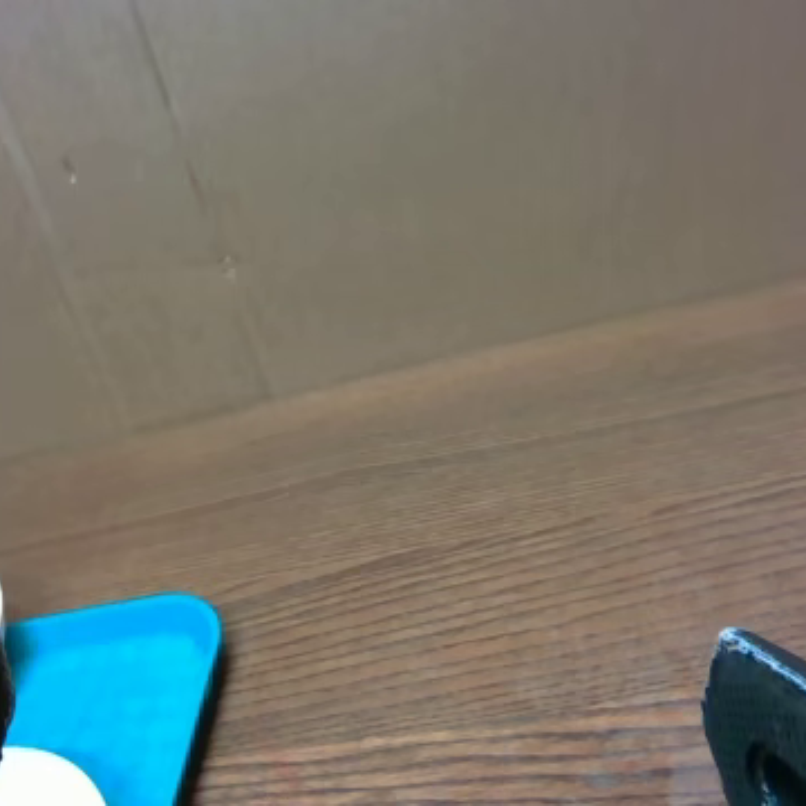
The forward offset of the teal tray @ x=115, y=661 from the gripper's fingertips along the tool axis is 224 millimetres.
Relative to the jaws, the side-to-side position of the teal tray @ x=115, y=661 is 130 millimetres to the left.
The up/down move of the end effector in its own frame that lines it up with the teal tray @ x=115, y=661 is 220 millimetres down.
